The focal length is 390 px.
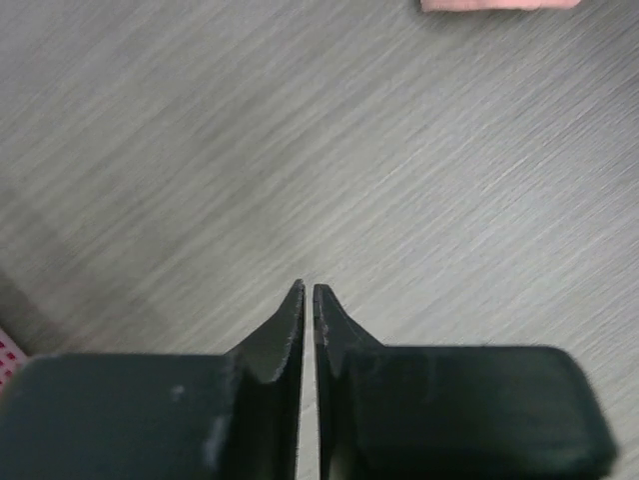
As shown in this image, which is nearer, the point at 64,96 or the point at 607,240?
the point at 64,96

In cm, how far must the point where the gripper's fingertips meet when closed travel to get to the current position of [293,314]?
3.9

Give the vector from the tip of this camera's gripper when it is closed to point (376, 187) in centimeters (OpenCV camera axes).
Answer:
(4.3, -5.7, 13.0)

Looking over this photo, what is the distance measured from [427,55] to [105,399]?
0.947 ft

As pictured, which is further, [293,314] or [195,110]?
[195,110]

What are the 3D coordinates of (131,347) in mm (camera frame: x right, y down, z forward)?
(-141, 78, 290)

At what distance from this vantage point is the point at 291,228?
28.1cm

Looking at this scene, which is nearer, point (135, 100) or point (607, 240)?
point (135, 100)

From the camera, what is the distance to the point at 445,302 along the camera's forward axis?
0.293m

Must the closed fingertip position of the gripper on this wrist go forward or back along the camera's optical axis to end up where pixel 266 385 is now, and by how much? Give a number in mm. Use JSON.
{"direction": "back", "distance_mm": 104}

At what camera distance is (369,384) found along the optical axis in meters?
0.034

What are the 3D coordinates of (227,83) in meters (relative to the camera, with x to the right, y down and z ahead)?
(-0.063, -0.108, 0.266)

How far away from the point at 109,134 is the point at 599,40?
0.345 metres

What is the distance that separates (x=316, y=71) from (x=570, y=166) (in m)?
0.195

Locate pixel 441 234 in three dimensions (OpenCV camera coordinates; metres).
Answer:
(0.088, -0.006, 0.285)

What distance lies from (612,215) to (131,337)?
0.368 m

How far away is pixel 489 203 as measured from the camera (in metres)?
0.283

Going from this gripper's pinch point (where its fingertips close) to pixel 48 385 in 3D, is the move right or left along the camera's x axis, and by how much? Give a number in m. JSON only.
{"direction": "left", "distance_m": 0.019}

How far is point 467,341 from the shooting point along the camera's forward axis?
0.298m

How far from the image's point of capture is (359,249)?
0.285 m

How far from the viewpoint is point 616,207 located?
286 millimetres

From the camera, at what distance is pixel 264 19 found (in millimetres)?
260

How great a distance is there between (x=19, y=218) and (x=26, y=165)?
0.038 metres

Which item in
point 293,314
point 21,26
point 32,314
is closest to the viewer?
point 293,314

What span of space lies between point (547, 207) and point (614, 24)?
0.429ft

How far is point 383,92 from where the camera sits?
27.0cm

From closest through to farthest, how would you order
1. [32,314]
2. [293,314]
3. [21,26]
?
1. [293,314]
2. [21,26]
3. [32,314]
